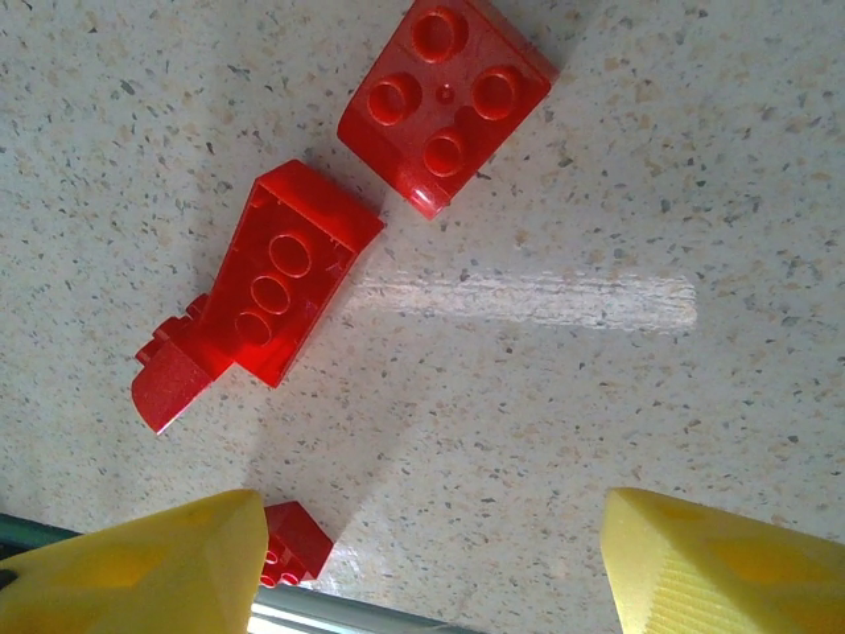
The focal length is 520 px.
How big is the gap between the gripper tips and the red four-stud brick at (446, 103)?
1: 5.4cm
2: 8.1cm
2
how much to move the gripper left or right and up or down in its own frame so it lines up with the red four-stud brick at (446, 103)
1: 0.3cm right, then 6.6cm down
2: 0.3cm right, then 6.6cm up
2
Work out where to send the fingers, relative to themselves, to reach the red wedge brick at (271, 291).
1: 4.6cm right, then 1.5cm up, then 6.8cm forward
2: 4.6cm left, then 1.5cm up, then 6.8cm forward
2
